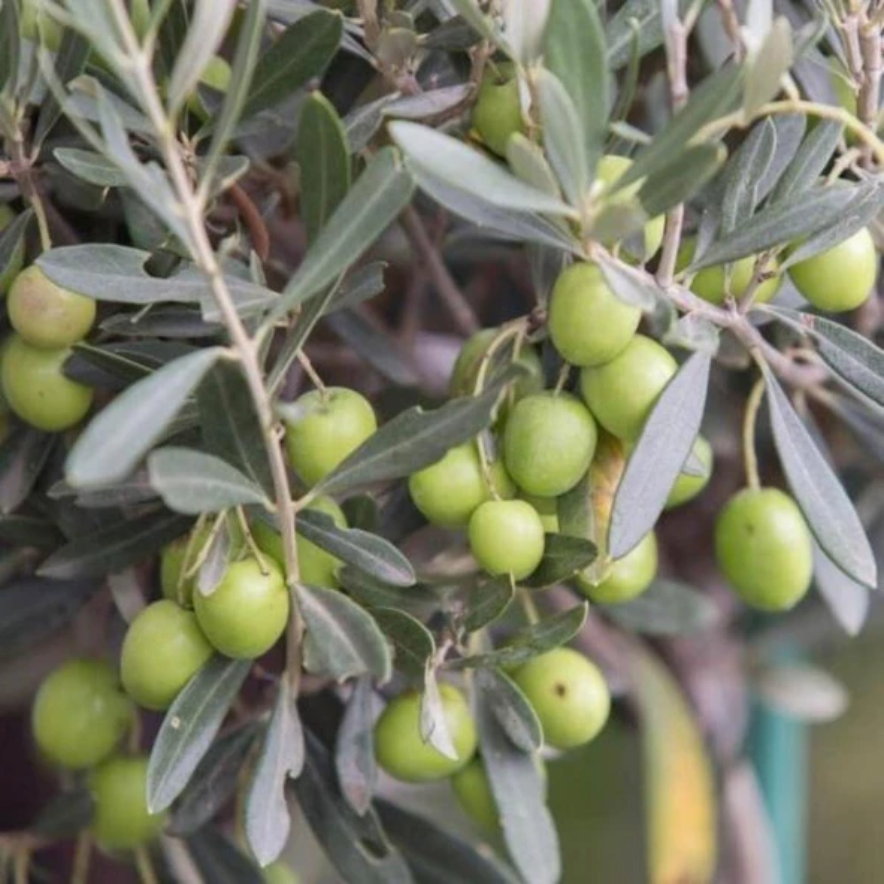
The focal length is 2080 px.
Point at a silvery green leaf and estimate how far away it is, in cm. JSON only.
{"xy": [819, 490], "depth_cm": 35.4}
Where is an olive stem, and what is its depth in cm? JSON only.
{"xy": [751, 435], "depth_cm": 41.5}
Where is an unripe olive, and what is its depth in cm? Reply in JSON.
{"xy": [765, 548], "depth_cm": 37.7}
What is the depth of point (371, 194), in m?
0.311
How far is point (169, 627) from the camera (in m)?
0.342
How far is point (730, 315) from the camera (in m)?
0.342
